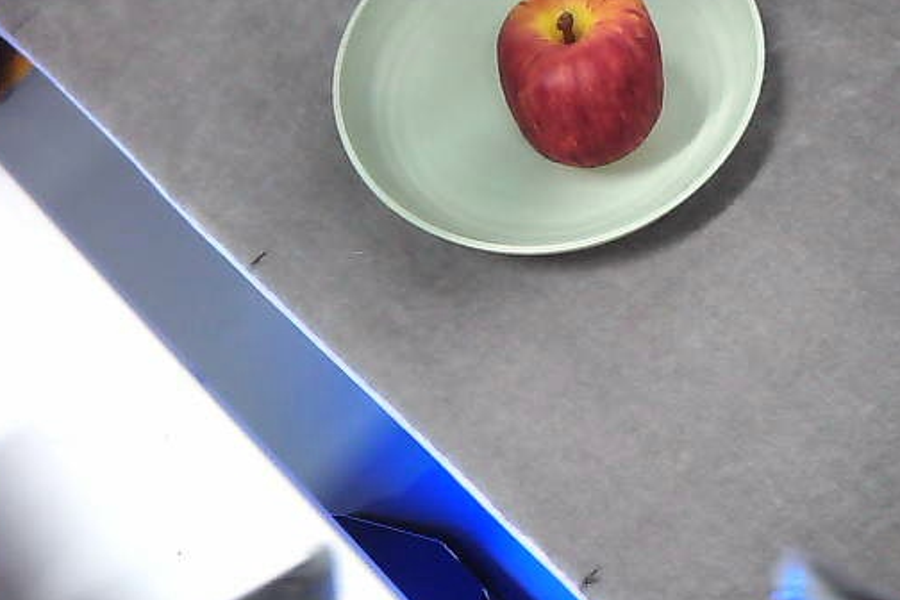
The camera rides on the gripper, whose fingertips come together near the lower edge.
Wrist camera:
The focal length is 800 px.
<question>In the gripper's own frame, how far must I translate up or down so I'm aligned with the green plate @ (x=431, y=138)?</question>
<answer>up: 5.7 centimeters</answer>
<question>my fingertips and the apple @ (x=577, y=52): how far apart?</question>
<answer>25.0 centimeters</answer>
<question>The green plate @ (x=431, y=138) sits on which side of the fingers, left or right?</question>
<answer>left</answer>
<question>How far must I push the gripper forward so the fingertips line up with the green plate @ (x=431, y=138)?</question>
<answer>30.2 centimeters</answer>
